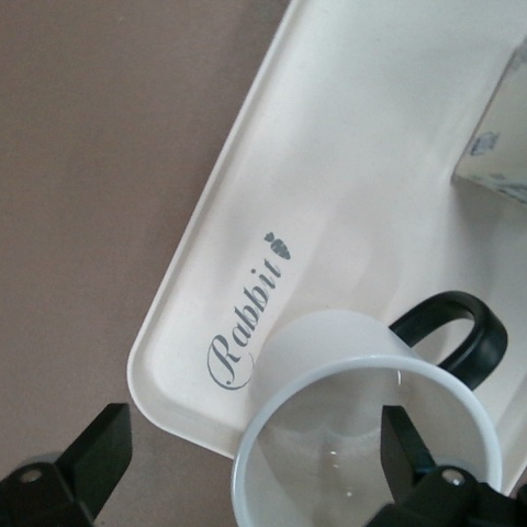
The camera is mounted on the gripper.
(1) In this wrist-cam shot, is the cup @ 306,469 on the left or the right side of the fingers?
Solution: right
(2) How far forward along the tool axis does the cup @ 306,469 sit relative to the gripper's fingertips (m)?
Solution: 0.060
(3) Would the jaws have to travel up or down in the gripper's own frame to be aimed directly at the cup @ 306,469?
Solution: down
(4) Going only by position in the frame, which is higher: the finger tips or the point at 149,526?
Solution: the finger tips
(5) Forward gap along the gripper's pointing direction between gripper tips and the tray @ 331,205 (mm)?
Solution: 63
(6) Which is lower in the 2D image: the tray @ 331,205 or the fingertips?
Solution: the fingertips
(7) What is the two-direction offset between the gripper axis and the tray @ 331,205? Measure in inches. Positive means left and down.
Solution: [-1.4, -3.5]
